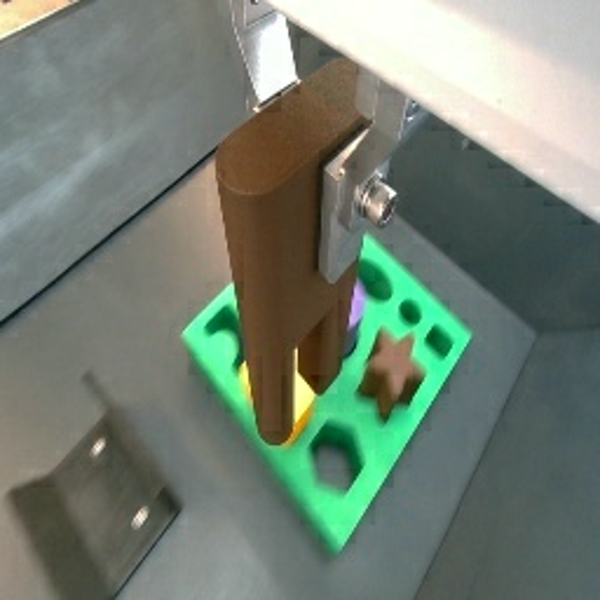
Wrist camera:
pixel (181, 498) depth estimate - 38 centimetres
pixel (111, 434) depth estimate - 39 centimetres
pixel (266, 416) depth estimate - 20 centimetres
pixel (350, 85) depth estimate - 12 centimetres
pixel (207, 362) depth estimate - 39 centimetres
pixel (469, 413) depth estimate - 42 centimetres
